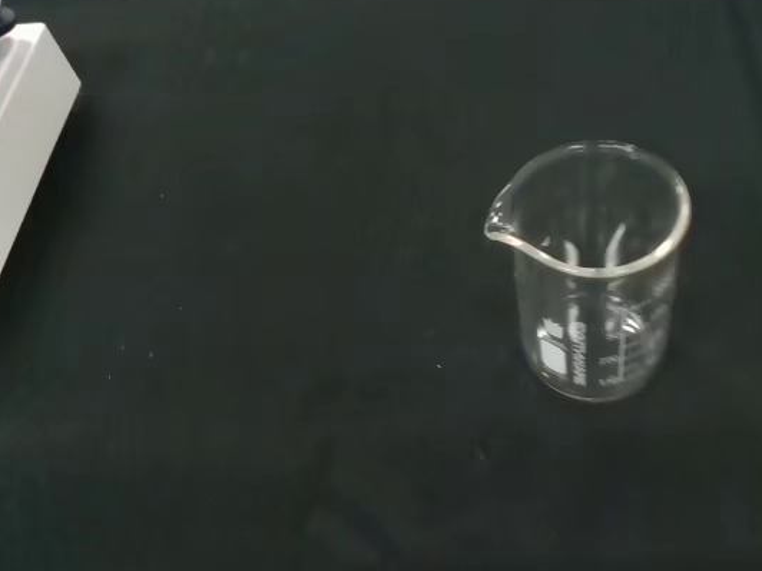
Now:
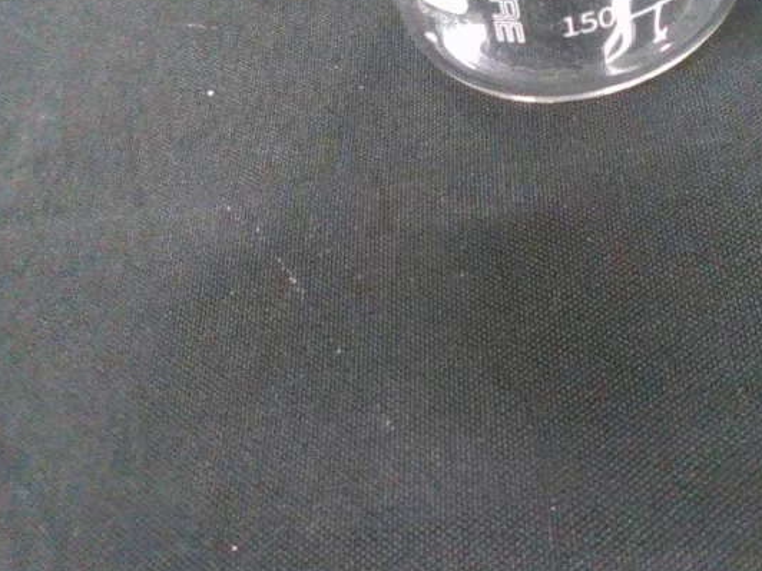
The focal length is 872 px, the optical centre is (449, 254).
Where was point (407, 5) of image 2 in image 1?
[533, 356]
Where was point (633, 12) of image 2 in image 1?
[616, 374]
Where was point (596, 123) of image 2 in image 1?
[599, 405]
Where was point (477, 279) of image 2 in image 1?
[552, 464]
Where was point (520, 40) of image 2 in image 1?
[575, 378]
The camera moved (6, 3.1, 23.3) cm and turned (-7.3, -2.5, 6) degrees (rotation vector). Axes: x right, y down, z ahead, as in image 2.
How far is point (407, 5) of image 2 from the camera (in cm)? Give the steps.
In image 1: (533, 356)
Lens distortion: small
Without the rotation = (533, 356) rotated by (7.3, 2.5, -6) degrees = (575, 234)
Shift in y = 234 − 5 = 229 px
Pixels from centre = 234 − 254 = -20 px
Depth = (focal length × move down − pixels from centre × move ahead) / shift = (872 × 3.1 − (-20) × 23.3) / 229 = (2703.2 − (-466)) / 229 = 3169.2 / 229 = 13.8 cm
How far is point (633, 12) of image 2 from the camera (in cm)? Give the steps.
In image 1: (616, 374)
Lens distortion: small
Without the rotation = (616, 374) rotated by (7.3, 2.5, -6) degrees = (660, 243)
Shift in y = 243 − 12 = 231 px
Pixels from centre = 243 − 254 = -11 px
Depth = (focal length × move down − pixels from centre × move ahead) / shift = (872 × 3.1 − (-11) × 23.3) / 231 = (2703.2 − (-256.3)) / 231 = 2959.5 / 231 = 12.8 cm
